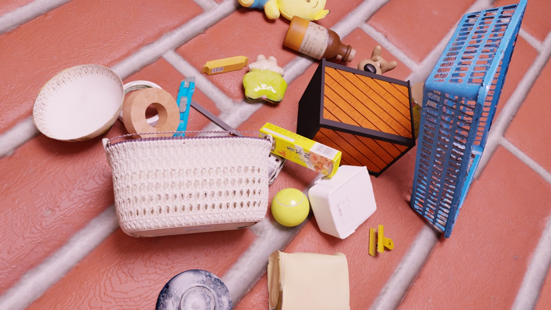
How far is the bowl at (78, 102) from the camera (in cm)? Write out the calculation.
Endpoints: (33, 104), (123, 103)
Real size ≈ 14.7 cm
Apparent size = √((123 − 33)² + (104 − 103)²) = 90 px
Focal length ≈ 390 px
Distance = focal length × real size ÷ apparent size = 390 × 14.7 ÷ 90 = 63.7 cm
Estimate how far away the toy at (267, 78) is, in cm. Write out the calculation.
Endpoints: (269, 56), (269, 102)
Real size ≈ 9.4 cm
Apparent size = 102 − 56 = 46 px
Distance = focal length × real size ÷ apparent size = 390 × 9.4 ÷ 46 = 79.7 cm
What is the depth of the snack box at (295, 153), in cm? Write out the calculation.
Endpoints: (259, 134), (339, 166)
Real size ≈ 14.9 cm
Apparent size = √((339 − 259)² + (166 − 134)²) = 86 px
Distance = focal length × real size ÷ apparent size = 390 × 14.9 ÷ 86 = 67.6 cm
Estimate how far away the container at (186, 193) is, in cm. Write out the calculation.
Endpoints: (113, 187), (268, 184)
Real size ≈ 23.5 cm
Apparent size = √((268 − 113)² + (187 − 184)²) = 155 px
Distance = focal length × real size ÷ apparent size = 390 × 23.5 ÷ 155 = 59.1 cm
